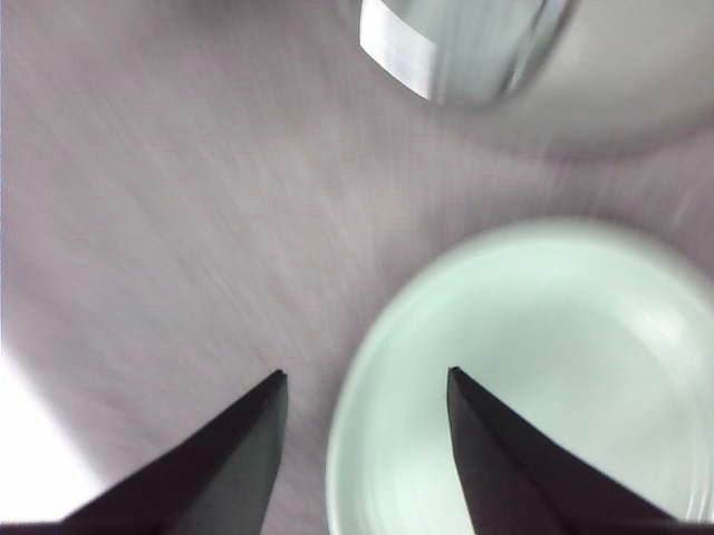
Any green plate in view? (Y/N)

Y

Tell me if pixel (681, 492) is beyond 37 centimeters from the camera. (Y/N)

N

At what distance from the camera does pixel (57, 77) appear? In cm, please. A rough figure will do.

approximately 22 centimeters

